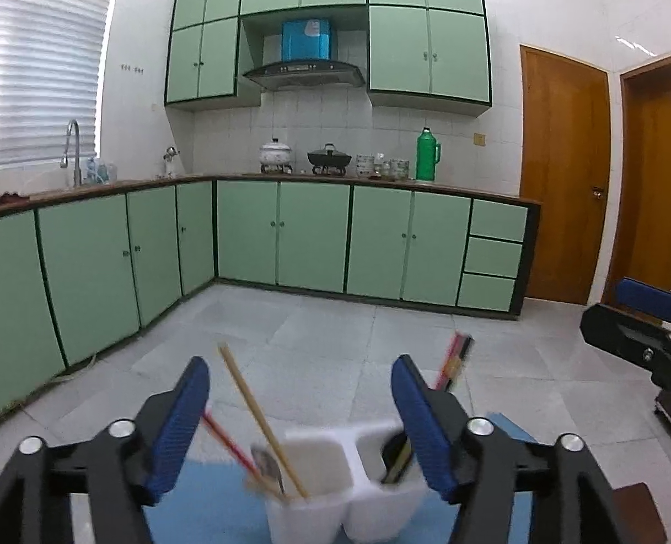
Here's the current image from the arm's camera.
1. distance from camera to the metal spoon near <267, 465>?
0.24m
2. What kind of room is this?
It looks like a kitchen, with cabinets, a counter and a range hood.
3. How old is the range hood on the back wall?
I can't tell its age from a photo.
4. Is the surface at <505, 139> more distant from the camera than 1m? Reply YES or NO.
YES
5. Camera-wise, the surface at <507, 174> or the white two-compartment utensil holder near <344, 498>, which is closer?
the white two-compartment utensil holder near <344, 498>
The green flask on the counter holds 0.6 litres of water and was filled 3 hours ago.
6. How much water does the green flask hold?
0.6 litres
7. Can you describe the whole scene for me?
This is a tiled kitchen with pale green cabinets along two walls, a brown countertop and a blue and black range hood above two pots. Wooden doors stand on the right and a window with blinds is on the left. In the foreground, blue-padded gripper fingers are on either side of a white holder full of utensils.
